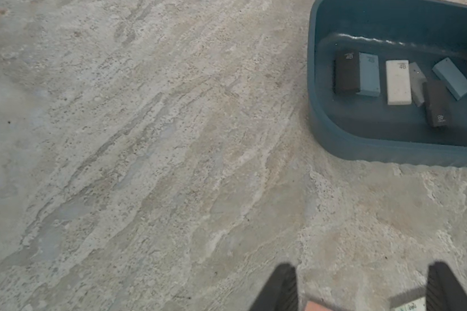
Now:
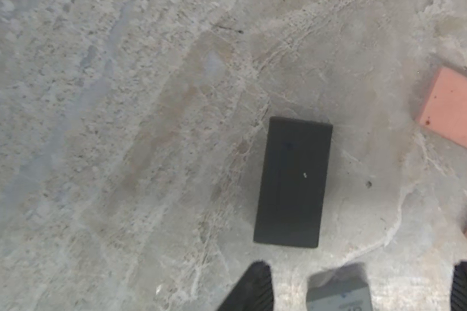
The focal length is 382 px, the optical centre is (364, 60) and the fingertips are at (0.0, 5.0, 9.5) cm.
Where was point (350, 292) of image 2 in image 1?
out of view
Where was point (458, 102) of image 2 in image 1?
out of view
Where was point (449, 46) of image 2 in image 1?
[312, 287]
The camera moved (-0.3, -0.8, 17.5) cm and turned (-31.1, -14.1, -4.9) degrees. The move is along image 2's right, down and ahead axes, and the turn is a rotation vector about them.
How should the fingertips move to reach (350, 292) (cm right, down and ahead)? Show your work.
Same point in image 1: out of view, so can't triangulate
Depth ≈ 14.5 cm
Right of the camera ≈ -0.5 cm
Down from the camera ≈ 8.3 cm
Offset = (right, down, depth) - fingertips = (-0.5, 8.3, 14.5) - (0.0, 5.0, 9.5) = (-0.5, 3.3, 5.0) cm
Is that point where the fingertips would close? no
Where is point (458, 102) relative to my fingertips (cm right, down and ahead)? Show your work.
Same point in image 1: out of view, so can't triangulate
Depth ≈ 15.1 cm
Right of the camera ≈ 3.7 cm
Down from the camera ≈ 1.5 cm
Offset = (right, down, depth) - fingertips = (3.7, 1.5, 15.1) - (0.0, 5.0, 9.5) = (3.7, -3.5, 5.6) cm
Is that point where the fingertips would close? no
